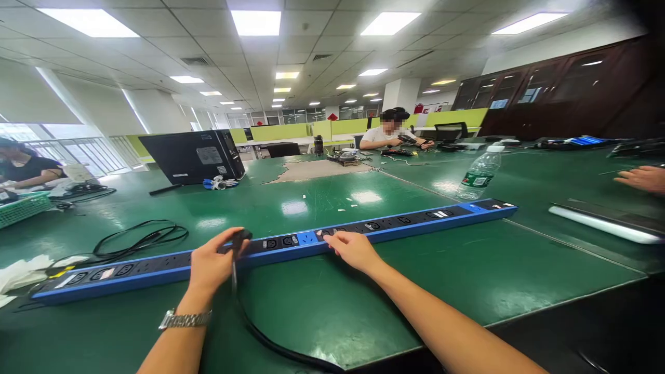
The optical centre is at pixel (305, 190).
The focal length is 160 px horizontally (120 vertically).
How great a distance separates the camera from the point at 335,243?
12.57 inches

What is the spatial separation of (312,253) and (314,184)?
0.517 meters

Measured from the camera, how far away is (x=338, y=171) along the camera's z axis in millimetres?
1006

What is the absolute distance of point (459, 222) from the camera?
41.6 cm

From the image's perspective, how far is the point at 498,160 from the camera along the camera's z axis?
491mm

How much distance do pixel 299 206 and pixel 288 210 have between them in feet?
0.172

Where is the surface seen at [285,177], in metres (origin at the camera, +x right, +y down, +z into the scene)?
(-0.119, -0.106, 0.994)

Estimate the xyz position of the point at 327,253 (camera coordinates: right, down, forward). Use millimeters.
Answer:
(51, 187, 367)

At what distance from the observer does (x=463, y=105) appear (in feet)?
14.590

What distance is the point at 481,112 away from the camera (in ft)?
10.952

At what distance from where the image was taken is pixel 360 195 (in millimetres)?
652

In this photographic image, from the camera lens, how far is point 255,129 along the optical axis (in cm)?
432.8

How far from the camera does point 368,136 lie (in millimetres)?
1770

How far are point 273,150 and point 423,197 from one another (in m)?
1.891

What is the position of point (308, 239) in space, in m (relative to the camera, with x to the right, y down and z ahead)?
(0.008, 0.148, 0.375)

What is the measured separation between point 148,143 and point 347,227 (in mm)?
1120

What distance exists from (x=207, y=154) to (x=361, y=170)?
2.990 feet
